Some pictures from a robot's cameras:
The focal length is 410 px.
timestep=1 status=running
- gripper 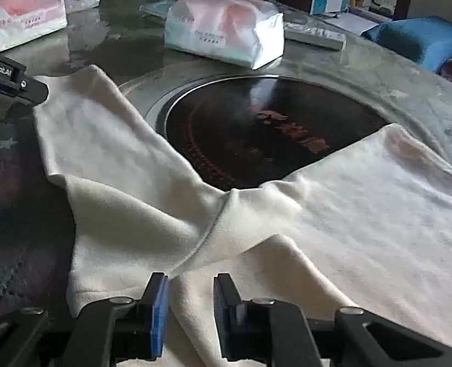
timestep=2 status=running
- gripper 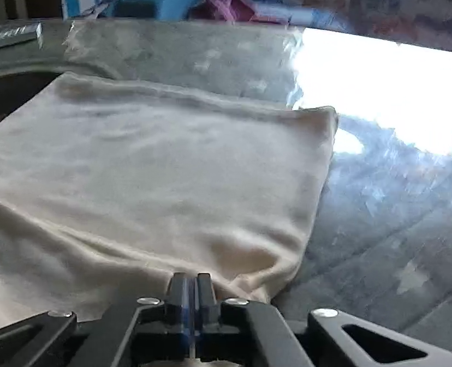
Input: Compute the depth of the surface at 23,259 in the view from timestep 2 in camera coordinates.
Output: 19.1 cm
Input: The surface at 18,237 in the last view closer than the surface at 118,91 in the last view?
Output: yep
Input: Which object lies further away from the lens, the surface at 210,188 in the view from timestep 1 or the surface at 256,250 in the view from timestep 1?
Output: the surface at 210,188 in the view from timestep 1
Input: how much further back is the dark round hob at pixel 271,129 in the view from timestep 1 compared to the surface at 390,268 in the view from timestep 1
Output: 12.8 cm
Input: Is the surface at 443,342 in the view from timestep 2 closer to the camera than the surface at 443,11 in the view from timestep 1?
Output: yep
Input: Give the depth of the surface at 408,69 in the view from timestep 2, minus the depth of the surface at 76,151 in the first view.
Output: 16.6 cm
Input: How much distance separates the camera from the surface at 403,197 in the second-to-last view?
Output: 28.8 cm
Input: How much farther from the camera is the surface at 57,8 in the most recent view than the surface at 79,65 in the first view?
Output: 195.4 cm
